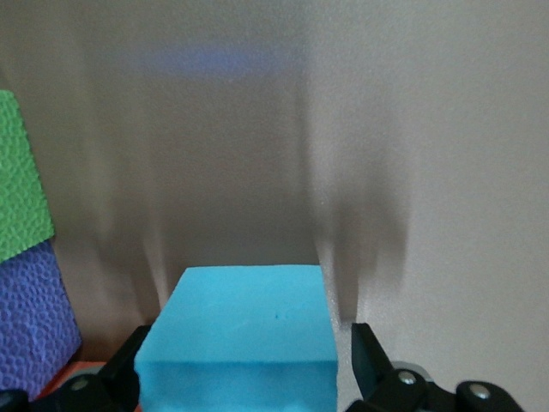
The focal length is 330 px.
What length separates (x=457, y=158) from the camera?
137 millimetres

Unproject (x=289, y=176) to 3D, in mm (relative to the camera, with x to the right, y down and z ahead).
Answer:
(5, -13, 140)

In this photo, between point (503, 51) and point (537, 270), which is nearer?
point (503, 51)

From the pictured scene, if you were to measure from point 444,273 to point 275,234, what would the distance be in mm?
80

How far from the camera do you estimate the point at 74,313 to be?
16.0 cm

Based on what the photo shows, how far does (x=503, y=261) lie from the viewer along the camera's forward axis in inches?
5.89

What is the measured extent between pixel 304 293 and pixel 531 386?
5.45 inches

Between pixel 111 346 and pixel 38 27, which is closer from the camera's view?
pixel 38 27

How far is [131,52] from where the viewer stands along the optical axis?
0.127 metres

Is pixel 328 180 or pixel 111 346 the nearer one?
pixel 328 180

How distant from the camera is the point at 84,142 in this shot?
0.451ft

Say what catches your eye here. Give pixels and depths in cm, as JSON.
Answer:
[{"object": "purple block", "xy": [35, 318], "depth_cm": 13.8}, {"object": "cyan block", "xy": [241, 331], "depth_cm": 11.1}, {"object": "green block", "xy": [22, 172], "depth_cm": 13.3}]

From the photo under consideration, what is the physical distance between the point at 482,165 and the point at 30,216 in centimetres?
18.9

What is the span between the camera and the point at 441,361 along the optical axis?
0.543 feet

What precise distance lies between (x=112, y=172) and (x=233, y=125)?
0.183 ft

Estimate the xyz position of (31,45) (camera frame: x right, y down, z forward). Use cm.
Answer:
(-9.5, -6.3, 12.7)

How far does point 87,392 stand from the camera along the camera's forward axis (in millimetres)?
98

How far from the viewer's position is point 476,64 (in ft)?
0.416
